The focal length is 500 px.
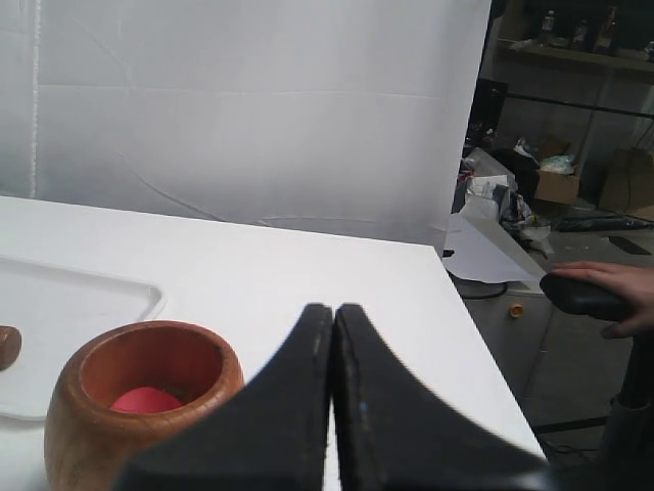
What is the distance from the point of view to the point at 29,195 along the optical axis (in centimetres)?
80.3

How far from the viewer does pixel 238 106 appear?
0.763 m

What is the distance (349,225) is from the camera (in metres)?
0.843

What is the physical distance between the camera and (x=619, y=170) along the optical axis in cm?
348.8

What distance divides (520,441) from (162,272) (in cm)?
39.2

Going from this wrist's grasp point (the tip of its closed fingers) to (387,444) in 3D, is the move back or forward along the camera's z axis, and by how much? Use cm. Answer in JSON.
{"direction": "back", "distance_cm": 6.0}

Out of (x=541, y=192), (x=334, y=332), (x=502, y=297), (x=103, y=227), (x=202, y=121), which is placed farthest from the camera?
(x=541, y=192)

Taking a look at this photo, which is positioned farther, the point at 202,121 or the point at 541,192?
the point at 541,192

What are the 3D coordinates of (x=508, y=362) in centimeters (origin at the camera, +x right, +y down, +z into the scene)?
(38.8, 29.4, 108.1)

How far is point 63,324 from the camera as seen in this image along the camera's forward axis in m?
0.455

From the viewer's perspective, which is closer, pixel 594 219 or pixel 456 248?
pixel 456 248

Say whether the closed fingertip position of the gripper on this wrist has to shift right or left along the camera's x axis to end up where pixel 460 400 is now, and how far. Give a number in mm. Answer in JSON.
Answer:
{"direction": "right", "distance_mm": 115}

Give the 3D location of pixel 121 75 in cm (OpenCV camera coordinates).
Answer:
(-29.8, -21.7, 73.8)

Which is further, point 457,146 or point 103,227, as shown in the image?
point 457,146

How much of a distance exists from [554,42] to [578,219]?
1.164 meters

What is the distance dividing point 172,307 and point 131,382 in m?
0.198

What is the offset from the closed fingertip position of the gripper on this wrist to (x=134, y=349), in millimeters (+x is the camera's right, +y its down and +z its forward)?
(-118, 42, 187)

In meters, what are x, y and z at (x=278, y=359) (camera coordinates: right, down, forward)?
(-0.008, 0.024, 0.088)

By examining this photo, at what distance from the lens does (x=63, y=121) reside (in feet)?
2.494

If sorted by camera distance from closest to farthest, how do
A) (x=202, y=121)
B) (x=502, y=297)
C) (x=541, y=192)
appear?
(x=202, y=121) < (x=502, y=297) < (x=541, y=192)

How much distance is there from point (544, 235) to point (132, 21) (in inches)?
104.22

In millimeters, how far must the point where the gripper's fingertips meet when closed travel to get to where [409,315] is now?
453

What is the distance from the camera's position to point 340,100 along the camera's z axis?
2.502 feet

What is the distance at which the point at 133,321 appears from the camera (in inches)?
18.67

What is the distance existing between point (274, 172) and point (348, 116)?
0.148 metres

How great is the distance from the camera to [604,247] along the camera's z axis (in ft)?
10.062

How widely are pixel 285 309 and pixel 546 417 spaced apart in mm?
1334
